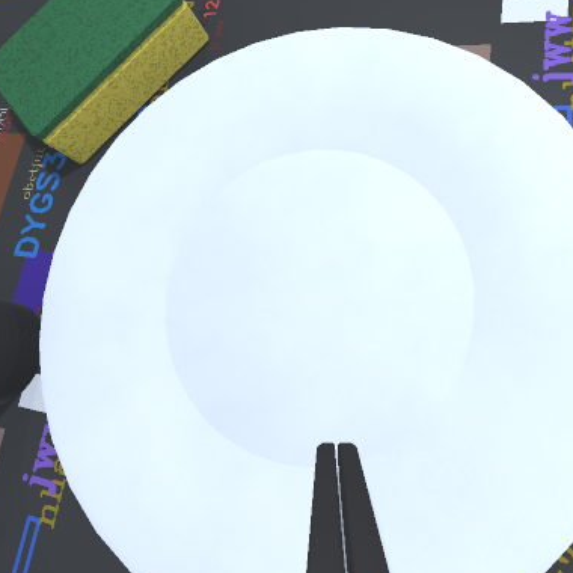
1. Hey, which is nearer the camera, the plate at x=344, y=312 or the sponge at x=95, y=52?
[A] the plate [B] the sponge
A
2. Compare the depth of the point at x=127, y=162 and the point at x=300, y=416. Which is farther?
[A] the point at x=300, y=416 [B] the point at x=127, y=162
B
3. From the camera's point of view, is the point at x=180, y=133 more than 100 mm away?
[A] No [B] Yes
B
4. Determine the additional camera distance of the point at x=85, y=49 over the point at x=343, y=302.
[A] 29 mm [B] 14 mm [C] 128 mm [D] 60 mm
A
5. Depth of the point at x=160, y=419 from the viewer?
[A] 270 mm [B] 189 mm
B
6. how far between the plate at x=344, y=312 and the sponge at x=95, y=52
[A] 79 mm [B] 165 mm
B
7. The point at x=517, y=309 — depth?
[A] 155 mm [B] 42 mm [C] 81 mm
A
